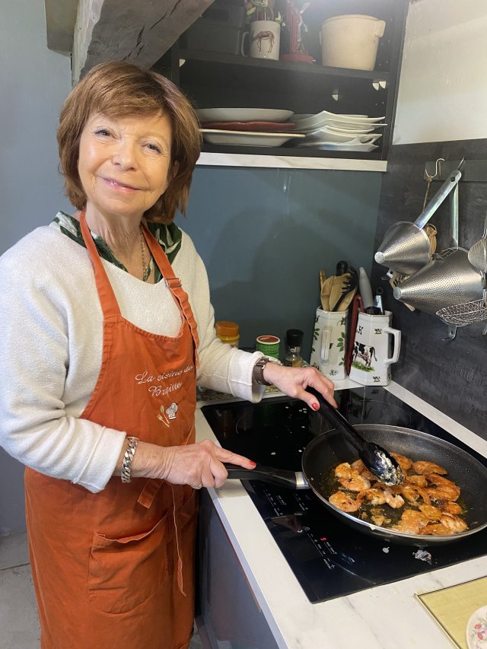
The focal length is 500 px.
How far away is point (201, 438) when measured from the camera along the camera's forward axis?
1178mm

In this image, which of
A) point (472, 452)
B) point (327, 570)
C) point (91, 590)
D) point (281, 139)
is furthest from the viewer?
point (281, 139)

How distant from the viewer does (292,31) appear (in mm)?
1328

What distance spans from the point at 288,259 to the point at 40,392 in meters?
0.92

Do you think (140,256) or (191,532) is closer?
(140,256)

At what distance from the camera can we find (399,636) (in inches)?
27.5

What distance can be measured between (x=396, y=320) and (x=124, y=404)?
2.99 feet

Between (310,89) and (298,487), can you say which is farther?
(310,89)

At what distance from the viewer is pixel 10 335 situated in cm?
76

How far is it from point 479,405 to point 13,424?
1017mm

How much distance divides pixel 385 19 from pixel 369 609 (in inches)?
57.4

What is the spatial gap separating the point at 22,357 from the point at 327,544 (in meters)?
0.60

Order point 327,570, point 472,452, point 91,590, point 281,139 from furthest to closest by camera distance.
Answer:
point 281,139
point 472,452
point 91,590
point 327,570

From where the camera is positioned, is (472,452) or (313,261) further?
(313,261)

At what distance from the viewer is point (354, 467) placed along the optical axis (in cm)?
109

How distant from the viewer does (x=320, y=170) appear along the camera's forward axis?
147cm

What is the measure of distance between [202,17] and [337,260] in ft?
2.51

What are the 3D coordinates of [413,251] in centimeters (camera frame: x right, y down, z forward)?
(42, -18, 122)

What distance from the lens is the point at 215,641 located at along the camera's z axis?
1220 mm

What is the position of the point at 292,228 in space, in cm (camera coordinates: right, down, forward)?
(15, -29, 150)

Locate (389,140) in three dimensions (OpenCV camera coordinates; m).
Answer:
(0.43, -0.54, 1.46)

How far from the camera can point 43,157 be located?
58.5 inches

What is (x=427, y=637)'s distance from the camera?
70cm
